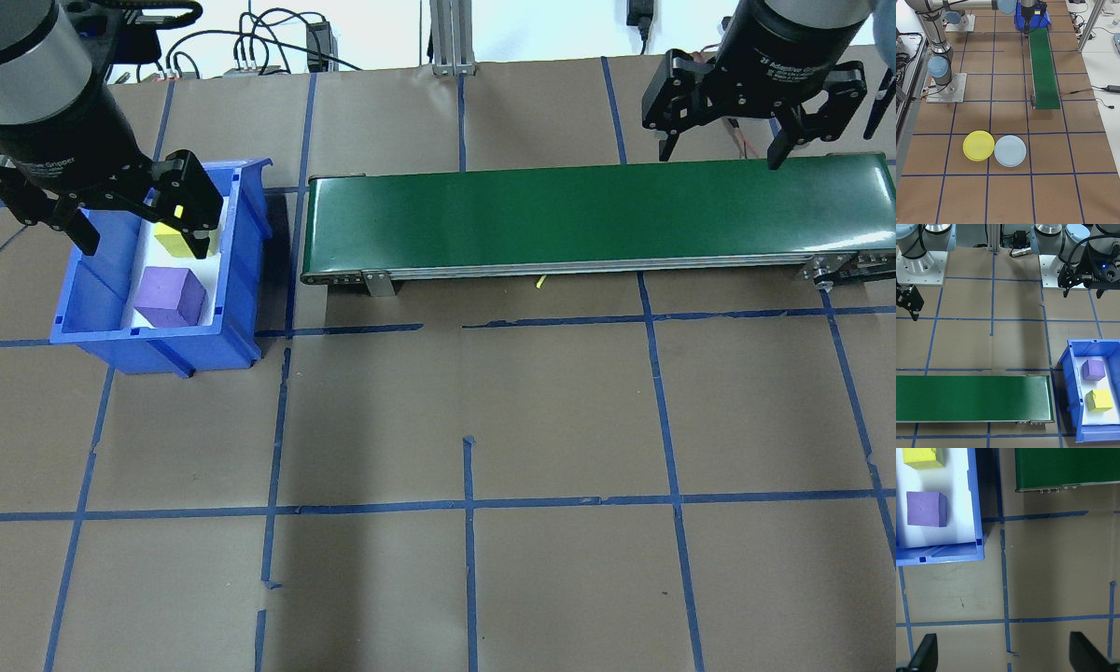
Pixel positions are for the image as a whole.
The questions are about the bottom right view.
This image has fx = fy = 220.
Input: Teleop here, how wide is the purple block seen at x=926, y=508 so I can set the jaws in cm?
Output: 7.3 centimeters.
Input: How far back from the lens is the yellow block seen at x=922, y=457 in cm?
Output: 37.1 centimeters.
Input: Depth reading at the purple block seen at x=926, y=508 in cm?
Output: 38.5 centimeters.
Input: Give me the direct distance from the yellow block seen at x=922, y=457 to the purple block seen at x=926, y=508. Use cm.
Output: 8.6 centimeters.
